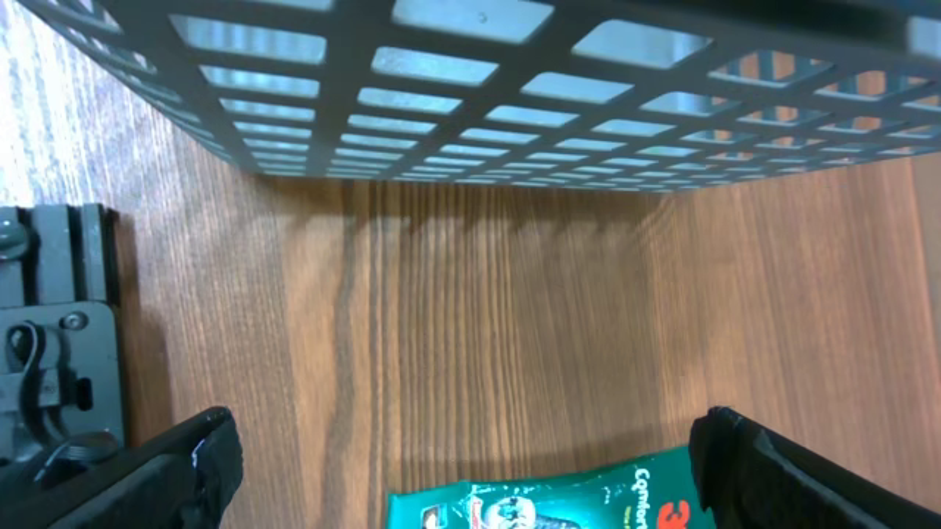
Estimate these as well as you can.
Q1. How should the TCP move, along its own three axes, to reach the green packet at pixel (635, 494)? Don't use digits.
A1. Right: twelve centimetres; down: twenty-three centimetres; forward: seventeen centimetres.

